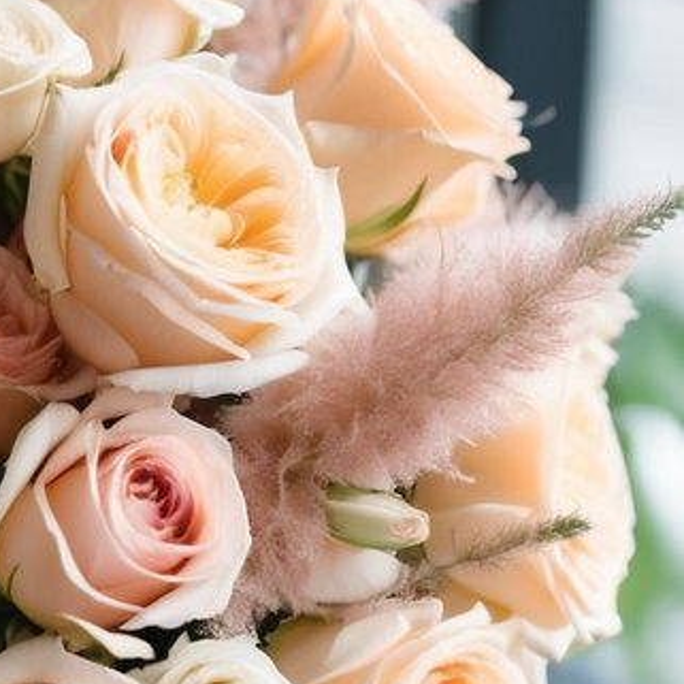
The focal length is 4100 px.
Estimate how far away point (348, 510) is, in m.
0.949
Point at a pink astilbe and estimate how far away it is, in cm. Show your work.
Position in the image: (418, 378)
Opposite edges: (226, 614), (682, 194)
Apparent span = sqrt((682 - 226)^2 + (614 - 194)^2) = 620 px
True span: about 14.1 cm
Distance = focal length * true span / apparent span = 4100 * 14.1 / 620 = 93.2 cm
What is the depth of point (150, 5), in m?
0.973
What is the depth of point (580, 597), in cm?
99.2
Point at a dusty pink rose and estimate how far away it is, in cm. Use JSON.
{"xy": [118, 523], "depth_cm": 90.1}
